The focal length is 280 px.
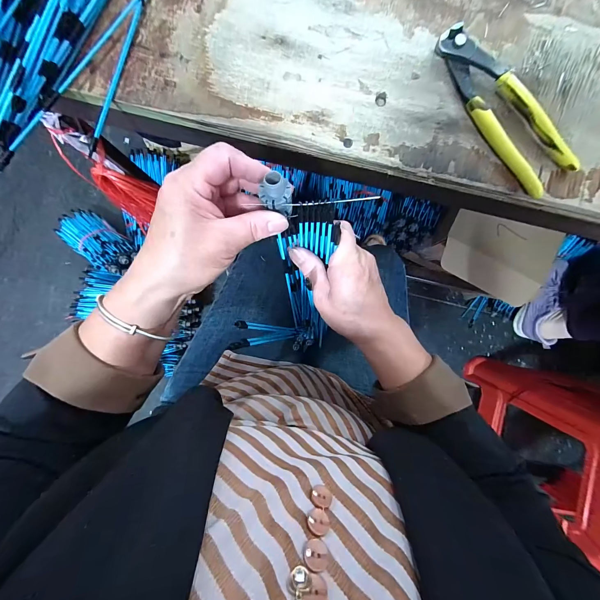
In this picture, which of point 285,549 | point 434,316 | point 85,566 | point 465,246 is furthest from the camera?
point 434,316

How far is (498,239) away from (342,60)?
2.061 ft

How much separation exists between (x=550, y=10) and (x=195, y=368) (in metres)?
0.542

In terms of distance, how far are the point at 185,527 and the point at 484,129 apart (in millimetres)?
363

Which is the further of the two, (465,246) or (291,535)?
(465,246)

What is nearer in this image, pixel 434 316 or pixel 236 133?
pixel 236 133

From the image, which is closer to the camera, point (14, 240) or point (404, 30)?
point (404, 30)

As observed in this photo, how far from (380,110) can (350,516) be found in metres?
0.317

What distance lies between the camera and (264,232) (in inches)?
8.14

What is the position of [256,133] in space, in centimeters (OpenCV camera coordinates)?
(-4.0, -15.2, 26.0)

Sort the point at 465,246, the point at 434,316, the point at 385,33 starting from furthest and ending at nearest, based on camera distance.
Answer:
the point at 434,316 > the point at 465,246 > the point at 385,33

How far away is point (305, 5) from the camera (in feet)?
0.867

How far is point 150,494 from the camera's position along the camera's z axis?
0.463ft

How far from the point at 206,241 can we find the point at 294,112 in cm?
16.4

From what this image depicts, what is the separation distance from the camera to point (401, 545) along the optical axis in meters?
0.146

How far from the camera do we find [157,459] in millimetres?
162

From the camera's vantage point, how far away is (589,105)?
268mm

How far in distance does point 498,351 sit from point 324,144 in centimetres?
114.2

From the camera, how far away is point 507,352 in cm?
107.2

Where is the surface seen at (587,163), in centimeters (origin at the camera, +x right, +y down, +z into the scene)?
(26.8, -12.8, 26.5)

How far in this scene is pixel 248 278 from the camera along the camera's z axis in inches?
16.09

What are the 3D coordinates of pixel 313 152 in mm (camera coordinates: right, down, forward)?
(13, -138, 267)

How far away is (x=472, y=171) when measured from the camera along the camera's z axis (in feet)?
0.855
